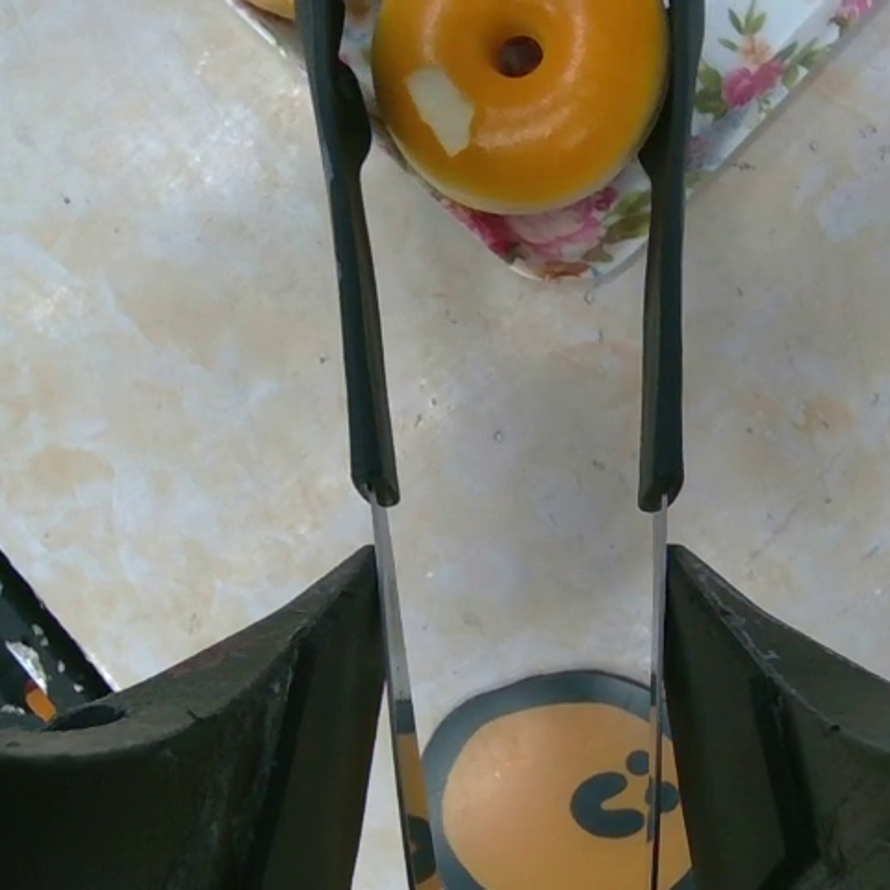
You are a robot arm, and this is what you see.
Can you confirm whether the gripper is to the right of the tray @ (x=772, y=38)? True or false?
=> false
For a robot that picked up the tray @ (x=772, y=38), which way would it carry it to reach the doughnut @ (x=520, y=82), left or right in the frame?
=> left
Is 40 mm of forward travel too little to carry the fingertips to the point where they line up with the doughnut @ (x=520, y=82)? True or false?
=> true
